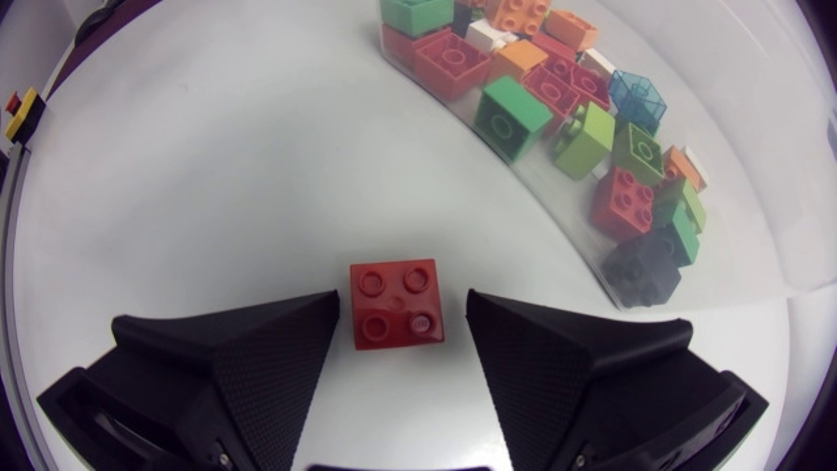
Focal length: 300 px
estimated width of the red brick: 3.2 centimetres.
